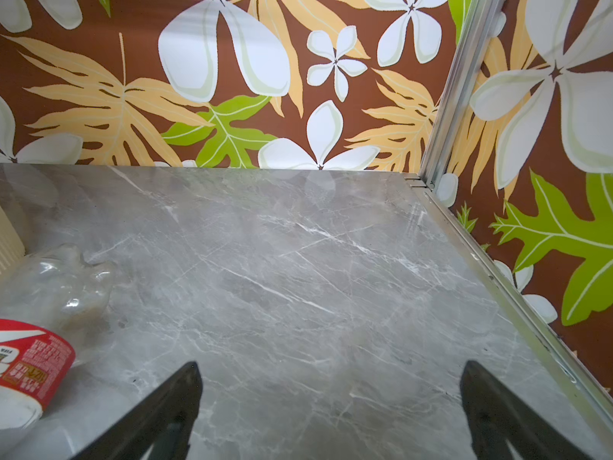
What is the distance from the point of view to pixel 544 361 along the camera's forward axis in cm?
20.8

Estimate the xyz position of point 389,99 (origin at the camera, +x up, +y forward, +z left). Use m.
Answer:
(0.212, 0.436, -0.145)

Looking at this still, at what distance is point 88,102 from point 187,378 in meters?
0.489

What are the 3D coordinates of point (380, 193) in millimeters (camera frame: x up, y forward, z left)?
(55, 410, -122)

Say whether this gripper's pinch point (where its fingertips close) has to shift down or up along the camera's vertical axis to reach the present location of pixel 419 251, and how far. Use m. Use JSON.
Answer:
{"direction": "up", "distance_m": 0.025}

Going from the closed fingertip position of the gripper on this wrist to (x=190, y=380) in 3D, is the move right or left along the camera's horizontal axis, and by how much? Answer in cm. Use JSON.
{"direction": "left", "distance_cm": 4.7}

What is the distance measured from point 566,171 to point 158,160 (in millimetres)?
587

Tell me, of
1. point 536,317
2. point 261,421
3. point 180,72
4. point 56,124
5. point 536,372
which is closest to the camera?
point 261,421

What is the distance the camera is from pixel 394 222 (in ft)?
1.158

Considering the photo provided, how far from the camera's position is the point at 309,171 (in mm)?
458

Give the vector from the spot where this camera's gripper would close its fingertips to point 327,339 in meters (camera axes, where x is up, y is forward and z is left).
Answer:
(-0.037, 0.125, -0.012)

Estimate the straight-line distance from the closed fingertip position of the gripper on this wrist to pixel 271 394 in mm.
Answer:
115

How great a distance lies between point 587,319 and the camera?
0.242 meters

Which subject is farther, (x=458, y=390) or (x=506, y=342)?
(x=506, y=342)

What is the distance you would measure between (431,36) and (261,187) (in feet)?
1.133

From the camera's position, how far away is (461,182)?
0.438 m

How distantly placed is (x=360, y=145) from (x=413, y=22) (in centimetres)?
18.8

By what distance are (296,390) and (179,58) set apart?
1.421 feet

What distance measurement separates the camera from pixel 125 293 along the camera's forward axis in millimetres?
251

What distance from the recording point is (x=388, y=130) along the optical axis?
1.534 feet

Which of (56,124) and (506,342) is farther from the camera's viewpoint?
(56,124)

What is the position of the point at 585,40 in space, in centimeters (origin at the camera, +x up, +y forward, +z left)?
(18.2, 24.1, -28.7)

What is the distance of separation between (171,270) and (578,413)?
0.365m

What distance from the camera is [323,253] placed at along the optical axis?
301 mm

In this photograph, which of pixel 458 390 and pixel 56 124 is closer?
pixel 458 390

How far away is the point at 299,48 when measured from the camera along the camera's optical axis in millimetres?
389

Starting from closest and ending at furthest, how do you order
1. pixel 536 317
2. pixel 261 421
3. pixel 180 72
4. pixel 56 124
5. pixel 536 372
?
pixel 261 421 → pixel 536 372 → pixel 536 317 → pixel 180 72 → pixel 56 124
